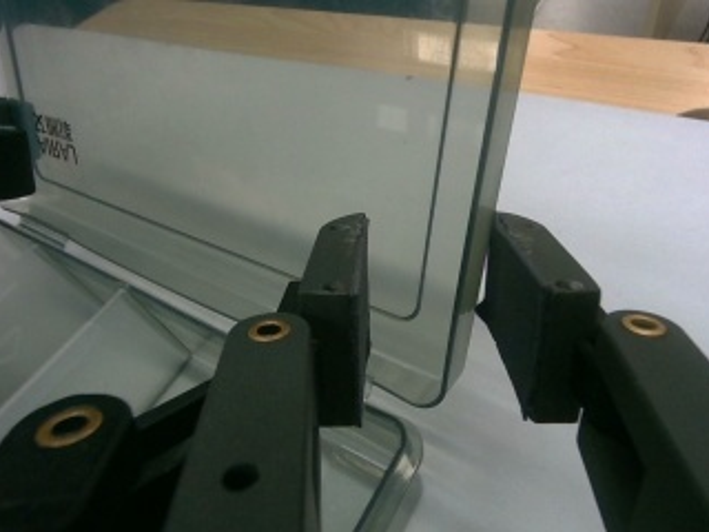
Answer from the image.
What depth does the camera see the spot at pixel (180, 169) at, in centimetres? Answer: Roughly 15.5 cm
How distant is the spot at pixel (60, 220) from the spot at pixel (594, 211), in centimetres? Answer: Roughly 20.5 cm
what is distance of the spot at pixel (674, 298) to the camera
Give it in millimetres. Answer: Roughly 147 mm
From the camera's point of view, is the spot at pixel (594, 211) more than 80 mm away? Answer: Yes
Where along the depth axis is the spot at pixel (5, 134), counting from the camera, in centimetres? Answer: Roughly 16.8 cm
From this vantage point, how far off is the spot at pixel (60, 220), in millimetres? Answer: Roughly 195 mm
